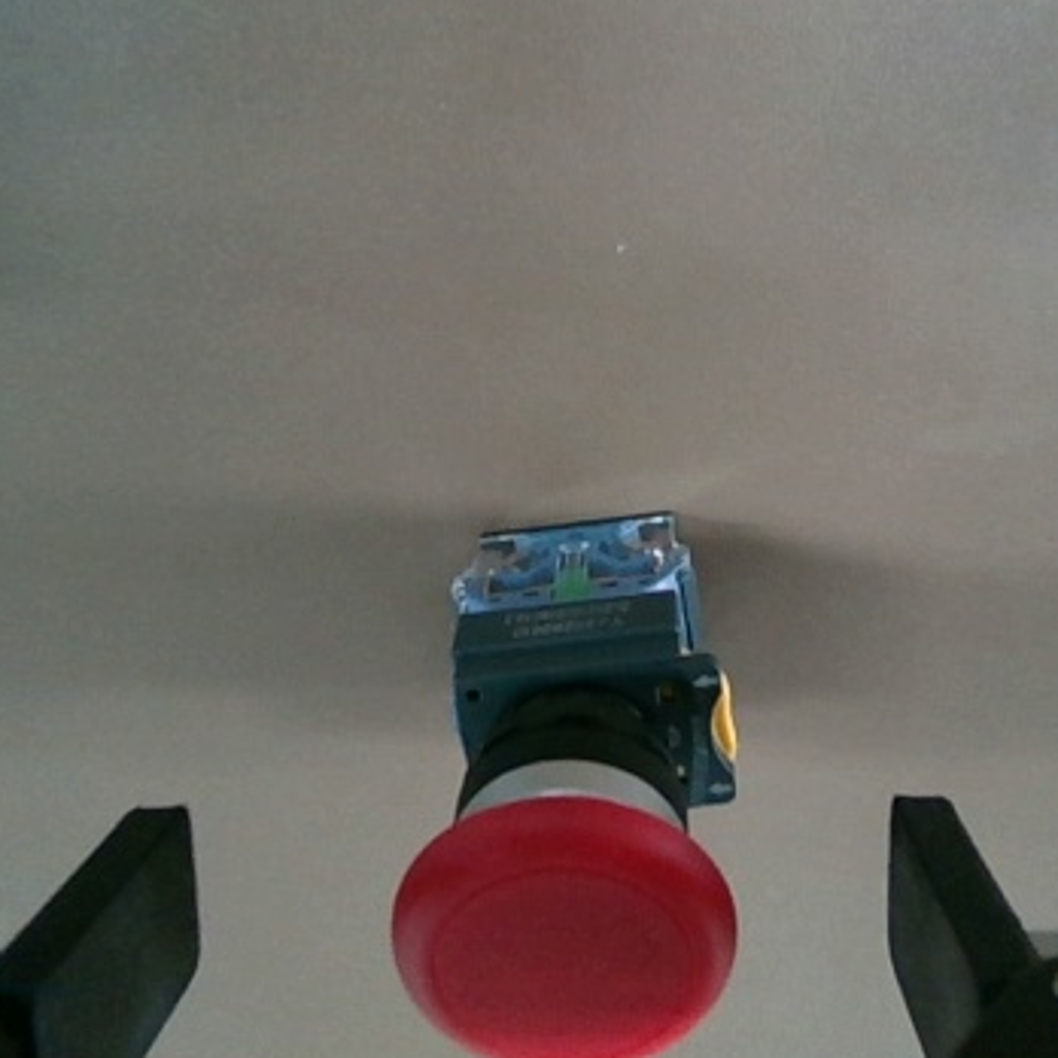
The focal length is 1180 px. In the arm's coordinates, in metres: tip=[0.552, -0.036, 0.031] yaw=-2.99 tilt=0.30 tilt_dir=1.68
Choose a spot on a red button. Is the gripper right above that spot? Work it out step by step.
Red button: at (563, 934)
Going straight down, the gripper lands at: (549, 829)
Gap right in the picture ≈ 0.005 m
Gap up in the picture ≈ 0.017 m (measured in the arm's xy plane; from this camera angle, the point appears below the landing spot)
Picture right, in the arm's axes = (cos(yaw), sin(yaw)) = (cos(-2.99), sin(-2.99)) = (-0.989, -0.151)
Picture up, in the arm's axes = (-sin(yaw), cos(yaw)) = (0.151, -0.989)
Move = gap right × picture right + gap up × picture up = 0.005 × (-0.989, -0.151) + 0.017 × (0.151, -0.989) = (-0.002, -0.018) m
New position = tip + move = (0.552, -0.036) + (-0.002, -0.018) = (0.550, -0.054) m
Distance to move = √((-0.002)² + (-0.018)²) = 0.018 m
Lined up (within 0.02 m)? 0.018 < 0.02, so yes
